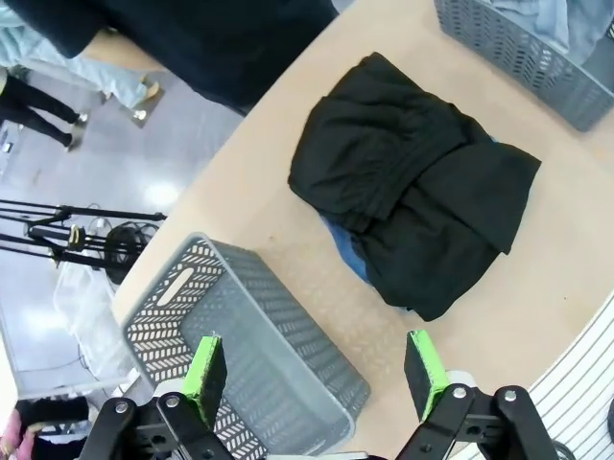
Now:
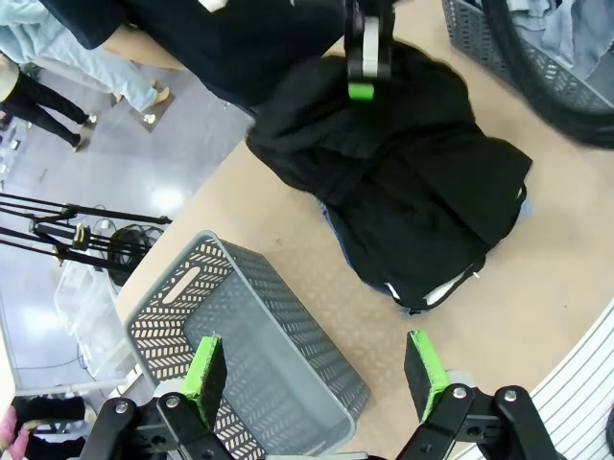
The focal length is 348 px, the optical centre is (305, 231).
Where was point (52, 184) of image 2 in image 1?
[46, 185]
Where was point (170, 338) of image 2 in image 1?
[167, 340]
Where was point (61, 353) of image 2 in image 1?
[62, 354]
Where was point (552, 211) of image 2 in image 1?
[549, 200]
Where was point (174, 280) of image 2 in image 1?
[167, 282]
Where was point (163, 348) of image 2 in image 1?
[160, 350]
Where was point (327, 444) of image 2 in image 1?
[327, 443]
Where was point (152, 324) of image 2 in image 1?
[148, 326]
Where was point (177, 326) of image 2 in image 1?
[173, 327]
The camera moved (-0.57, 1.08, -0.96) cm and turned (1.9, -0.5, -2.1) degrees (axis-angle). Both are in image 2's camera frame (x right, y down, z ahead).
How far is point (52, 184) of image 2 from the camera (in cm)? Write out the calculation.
Match in image 1: (46, 185)
Lens distortion: too large to triangulate
Depth ≈ 249.4 cm
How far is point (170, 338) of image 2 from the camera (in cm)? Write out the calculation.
Match in image 1: (167, 340)
Lens distortion: too large to triangulate
Depth ≈ 52.3 cm
